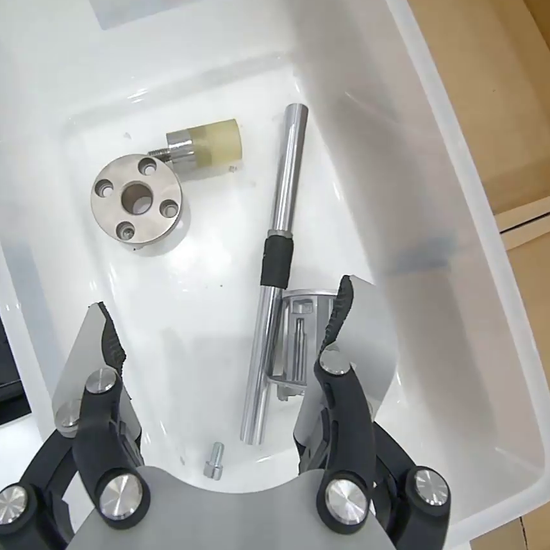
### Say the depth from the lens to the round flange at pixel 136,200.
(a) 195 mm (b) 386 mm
a

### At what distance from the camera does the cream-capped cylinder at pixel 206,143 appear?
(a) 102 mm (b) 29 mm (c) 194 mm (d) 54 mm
c

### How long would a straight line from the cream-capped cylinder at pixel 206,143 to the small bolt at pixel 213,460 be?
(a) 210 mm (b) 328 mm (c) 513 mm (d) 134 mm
a

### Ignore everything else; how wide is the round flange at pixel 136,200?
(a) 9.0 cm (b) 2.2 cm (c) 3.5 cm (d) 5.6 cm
d

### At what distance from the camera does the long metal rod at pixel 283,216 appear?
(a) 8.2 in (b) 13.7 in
a

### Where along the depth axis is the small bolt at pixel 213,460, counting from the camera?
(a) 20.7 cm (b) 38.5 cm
a

